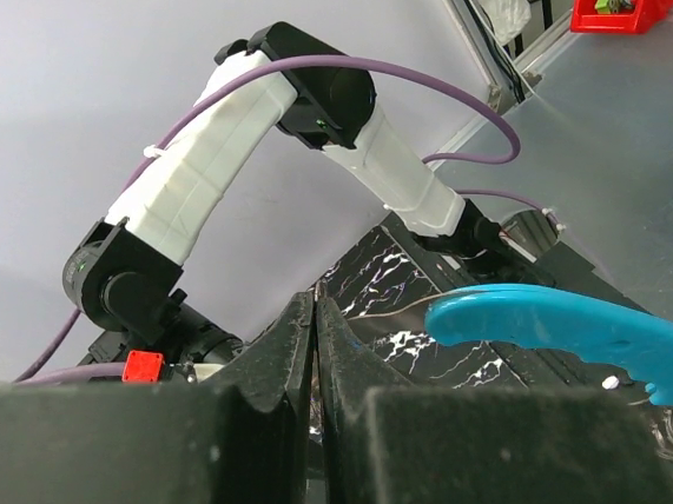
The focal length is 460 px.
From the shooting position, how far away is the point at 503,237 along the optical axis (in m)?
0.68

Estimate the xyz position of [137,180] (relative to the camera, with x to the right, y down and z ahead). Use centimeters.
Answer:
(-15.4, -5.5, 35.1)

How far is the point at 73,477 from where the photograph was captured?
29 millimetres

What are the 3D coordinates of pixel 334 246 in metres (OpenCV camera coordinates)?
(-0.005, -0.011, 0.914)

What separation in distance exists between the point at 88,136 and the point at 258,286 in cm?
41.2

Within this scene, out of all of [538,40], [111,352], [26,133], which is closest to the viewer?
[111,352]

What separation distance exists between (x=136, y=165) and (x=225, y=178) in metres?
0.40

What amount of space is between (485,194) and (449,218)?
0.24 metres

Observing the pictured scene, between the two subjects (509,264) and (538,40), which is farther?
(538,40)

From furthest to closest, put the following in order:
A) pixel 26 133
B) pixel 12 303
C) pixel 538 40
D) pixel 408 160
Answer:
pixel 538 40 > pixel 12 303 > pixel 26 133 > pixel 408 160

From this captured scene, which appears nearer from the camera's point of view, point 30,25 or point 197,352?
point 197,352

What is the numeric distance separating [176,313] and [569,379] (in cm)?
44.7

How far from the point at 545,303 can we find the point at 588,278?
1.592ft

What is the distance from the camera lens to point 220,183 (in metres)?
0.37

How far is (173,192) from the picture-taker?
34.1cm

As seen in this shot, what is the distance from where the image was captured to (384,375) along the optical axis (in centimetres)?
8.5

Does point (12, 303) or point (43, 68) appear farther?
point (12, 303)

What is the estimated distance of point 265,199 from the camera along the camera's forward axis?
821 mm

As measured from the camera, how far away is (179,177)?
0.34 m

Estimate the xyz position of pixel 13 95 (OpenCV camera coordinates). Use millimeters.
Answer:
(-429, -208, 590)

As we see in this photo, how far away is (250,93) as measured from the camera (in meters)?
0.37

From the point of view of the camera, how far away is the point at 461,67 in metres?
0.82

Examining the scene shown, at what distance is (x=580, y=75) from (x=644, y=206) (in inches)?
11.98
